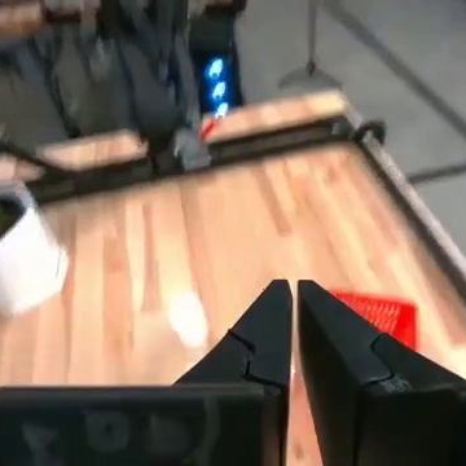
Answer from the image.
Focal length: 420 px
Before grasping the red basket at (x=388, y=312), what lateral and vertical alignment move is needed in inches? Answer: right by 5.8 in, down by 8.8 in
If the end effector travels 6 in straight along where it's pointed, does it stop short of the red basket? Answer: yes
